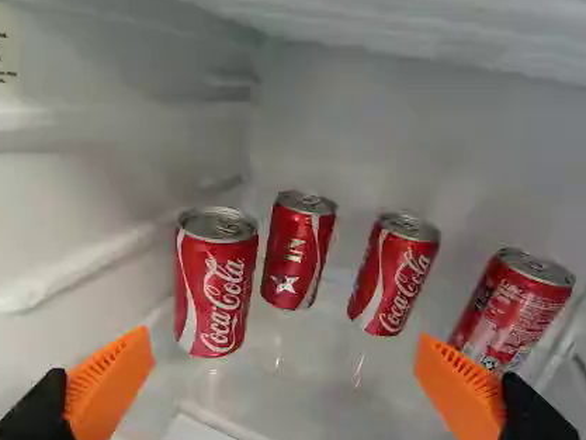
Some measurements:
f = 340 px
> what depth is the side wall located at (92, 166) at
Approximately 19.5 cm
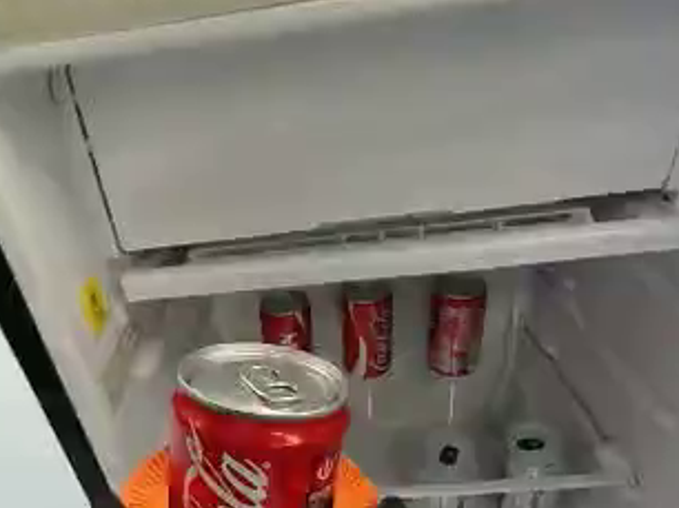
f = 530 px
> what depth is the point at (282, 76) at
Approximately 30.1 cm
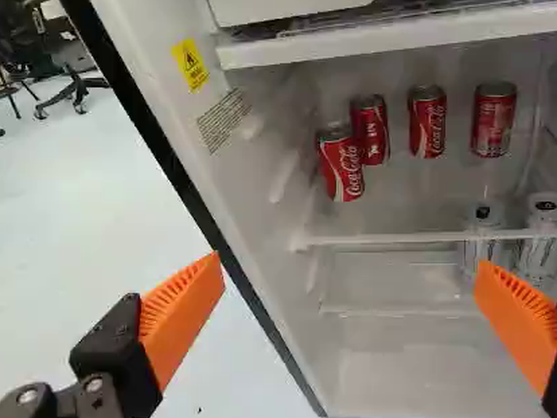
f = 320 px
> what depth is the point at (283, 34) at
Approximately 25.8 cm
